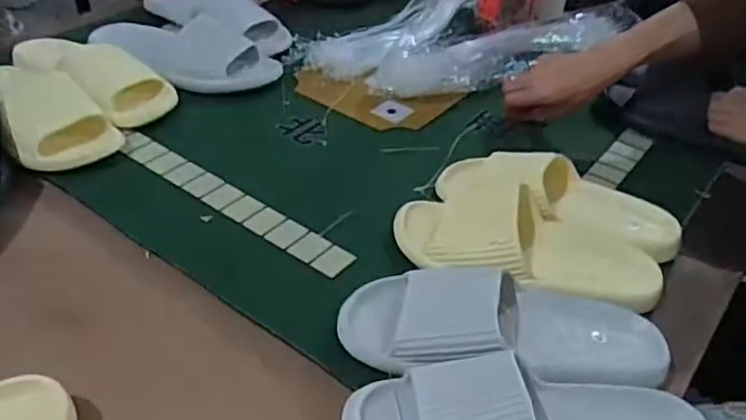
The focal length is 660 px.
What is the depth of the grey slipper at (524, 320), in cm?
54.6
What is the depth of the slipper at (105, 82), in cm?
83.5
